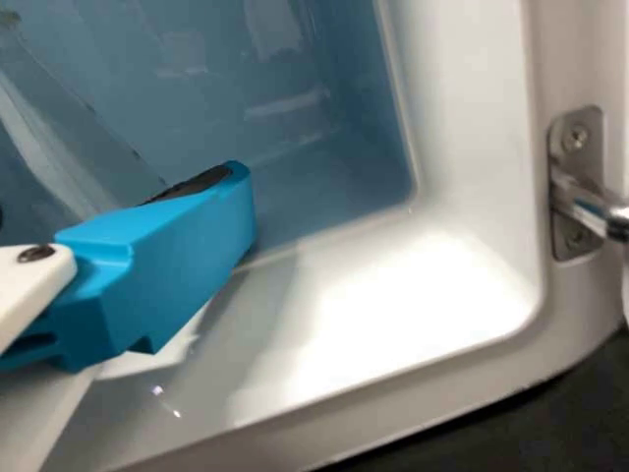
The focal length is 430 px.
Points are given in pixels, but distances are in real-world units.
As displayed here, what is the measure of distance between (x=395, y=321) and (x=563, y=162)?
0.06m

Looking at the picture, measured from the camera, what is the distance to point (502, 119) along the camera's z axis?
0.313 ft

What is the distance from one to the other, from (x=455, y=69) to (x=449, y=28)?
0.01m

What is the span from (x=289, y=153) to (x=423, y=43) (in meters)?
0.10

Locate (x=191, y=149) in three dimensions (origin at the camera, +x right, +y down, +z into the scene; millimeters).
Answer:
(-72, -52, 258)

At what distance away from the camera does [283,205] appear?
7.16 inches

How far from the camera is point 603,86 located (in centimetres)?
7.8

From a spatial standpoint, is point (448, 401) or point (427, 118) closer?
point (448, 401)

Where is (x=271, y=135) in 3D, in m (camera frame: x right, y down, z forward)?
(-0.022, -0.058, 0.246)

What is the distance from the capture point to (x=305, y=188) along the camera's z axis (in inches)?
7.44

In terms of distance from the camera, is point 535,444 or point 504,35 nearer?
point 504,35

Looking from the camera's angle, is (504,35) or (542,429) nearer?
(504,35)

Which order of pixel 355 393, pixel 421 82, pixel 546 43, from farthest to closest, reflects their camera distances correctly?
1. pixel 421 82
2. pixel 355 393
3. pixel 546 43

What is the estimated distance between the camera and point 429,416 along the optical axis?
4.56 inches

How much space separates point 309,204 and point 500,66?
98 millimetres

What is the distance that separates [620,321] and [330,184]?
0.371 feet

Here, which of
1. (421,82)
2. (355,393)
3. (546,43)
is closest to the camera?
(546,43)

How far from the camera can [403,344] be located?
0.359 ft

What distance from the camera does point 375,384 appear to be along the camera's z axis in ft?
0.35

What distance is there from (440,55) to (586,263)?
2.57 inches

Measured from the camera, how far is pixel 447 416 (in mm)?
117

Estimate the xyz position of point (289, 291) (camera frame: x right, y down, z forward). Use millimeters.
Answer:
(-7, 18, 136)

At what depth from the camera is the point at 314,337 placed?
0.388 feet
